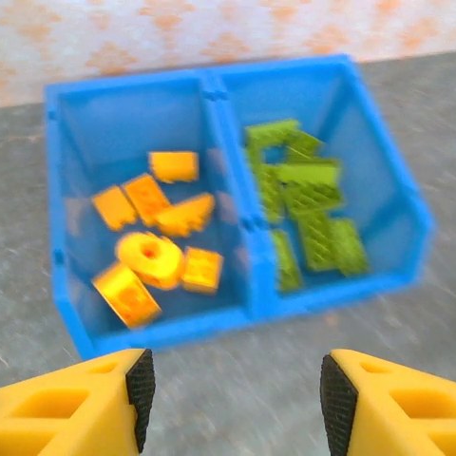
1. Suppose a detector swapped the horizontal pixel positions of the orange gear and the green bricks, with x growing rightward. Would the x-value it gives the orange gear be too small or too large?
too large
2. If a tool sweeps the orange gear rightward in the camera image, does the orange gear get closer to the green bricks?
yes
